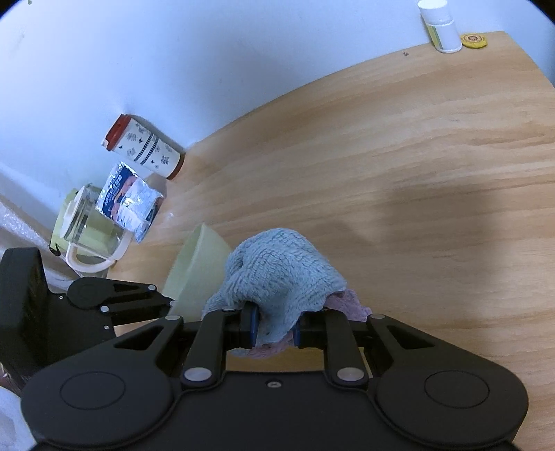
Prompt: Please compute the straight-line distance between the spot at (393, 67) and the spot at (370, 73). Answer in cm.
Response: about 3 cm

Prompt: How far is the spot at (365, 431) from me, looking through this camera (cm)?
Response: about 4 cm

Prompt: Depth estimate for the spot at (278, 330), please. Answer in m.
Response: about 0.11 m

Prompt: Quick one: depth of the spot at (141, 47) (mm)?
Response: about 284 mm

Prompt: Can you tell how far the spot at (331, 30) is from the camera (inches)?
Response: about 10 in

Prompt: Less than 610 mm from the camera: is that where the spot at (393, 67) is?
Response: yes

